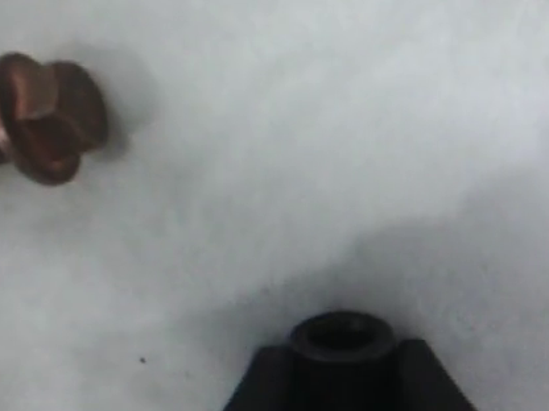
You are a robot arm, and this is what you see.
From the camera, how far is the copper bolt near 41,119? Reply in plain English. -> The camera is 9.7 centimetres from the copper bolt near 41,119.
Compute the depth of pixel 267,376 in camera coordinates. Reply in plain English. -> Depth: 10.2 centimetres.
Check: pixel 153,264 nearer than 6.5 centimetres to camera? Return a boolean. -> False
